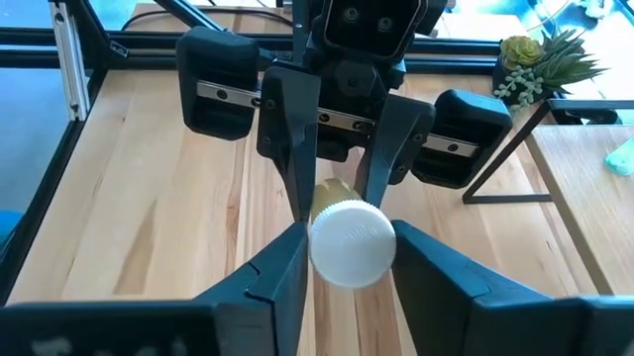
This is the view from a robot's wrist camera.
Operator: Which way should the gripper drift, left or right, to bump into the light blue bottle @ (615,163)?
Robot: right
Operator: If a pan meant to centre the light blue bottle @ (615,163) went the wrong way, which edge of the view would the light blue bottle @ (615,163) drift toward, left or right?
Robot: right
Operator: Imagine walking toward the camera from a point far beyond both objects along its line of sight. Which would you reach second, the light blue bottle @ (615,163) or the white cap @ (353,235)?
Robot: the white cap
